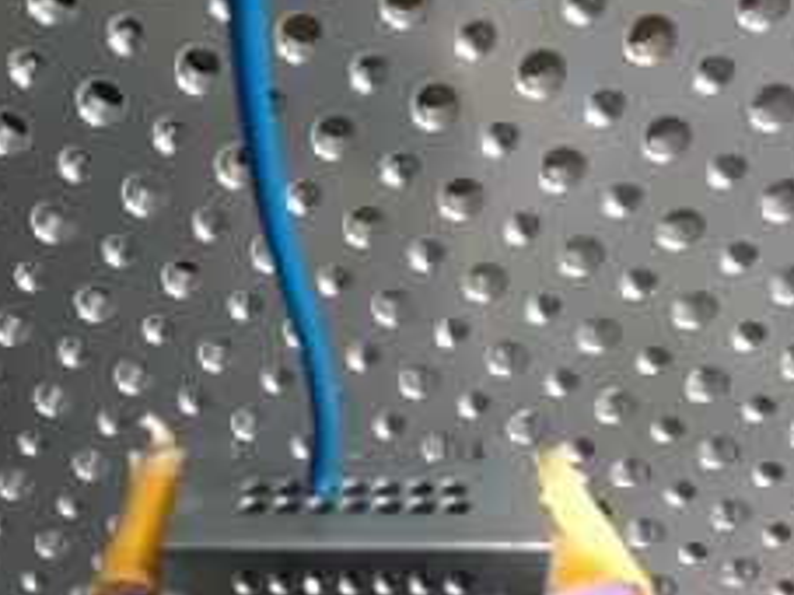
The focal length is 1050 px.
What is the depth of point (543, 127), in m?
0.202
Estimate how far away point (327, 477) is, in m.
0.118
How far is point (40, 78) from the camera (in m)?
0.199
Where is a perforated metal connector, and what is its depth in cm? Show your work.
Location: (424, 533)
Edges: (173, 519), (543, 519)
Span in pixels = 543 − 173 = 370 px
Physical span ≈ 4.0 cm
Distance from the camera = focal length × physical span ÷ span in pixels = 1050 × 4.0 ÷ 370 = 11.4 cm
